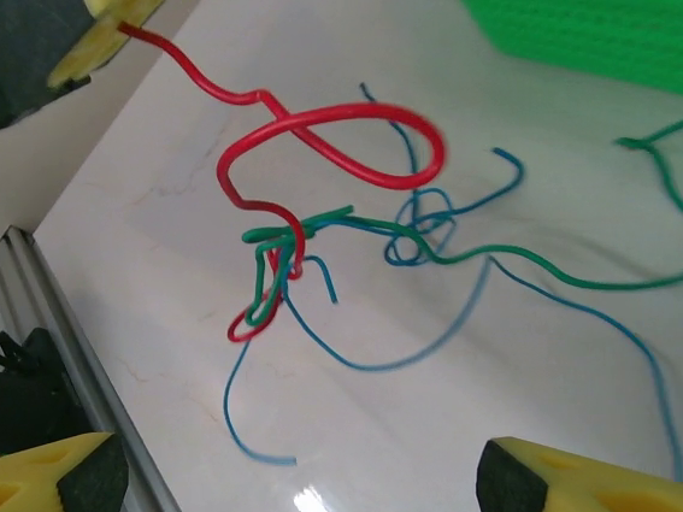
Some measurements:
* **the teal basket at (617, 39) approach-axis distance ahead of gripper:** 6.2 in.
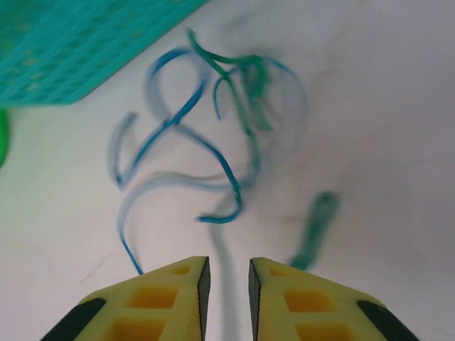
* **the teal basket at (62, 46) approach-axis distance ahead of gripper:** 3.3 in.
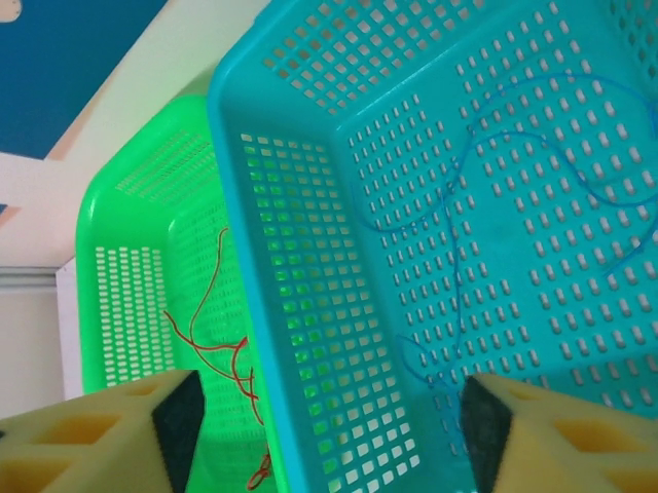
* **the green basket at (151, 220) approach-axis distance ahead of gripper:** 14.1 in.
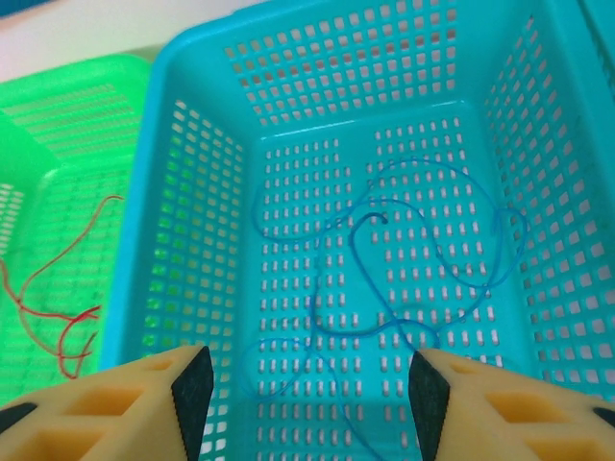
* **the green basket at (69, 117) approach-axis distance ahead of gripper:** 11.7 in.
